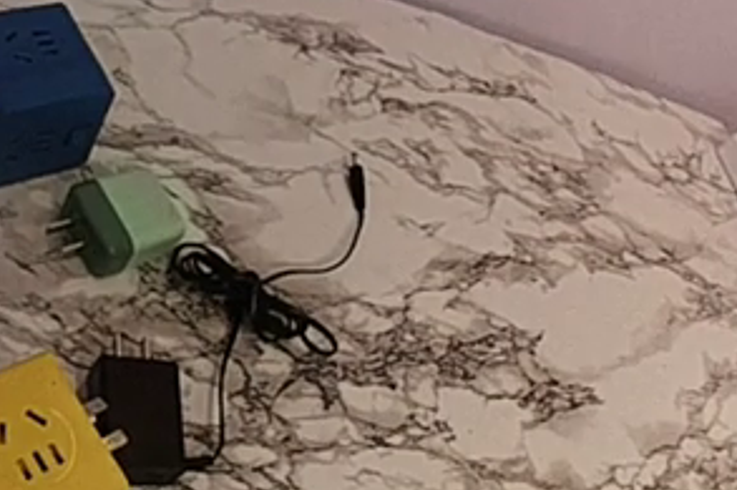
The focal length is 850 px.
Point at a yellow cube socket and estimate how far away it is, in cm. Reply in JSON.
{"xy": [8, 466], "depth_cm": 26.1}
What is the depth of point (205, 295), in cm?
40.6
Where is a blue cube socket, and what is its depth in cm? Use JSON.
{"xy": [26, 94], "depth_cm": 35.7}
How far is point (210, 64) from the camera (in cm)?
50.6
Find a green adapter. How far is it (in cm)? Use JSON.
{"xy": [121, 219], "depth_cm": 37.8}
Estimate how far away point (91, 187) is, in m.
0.385
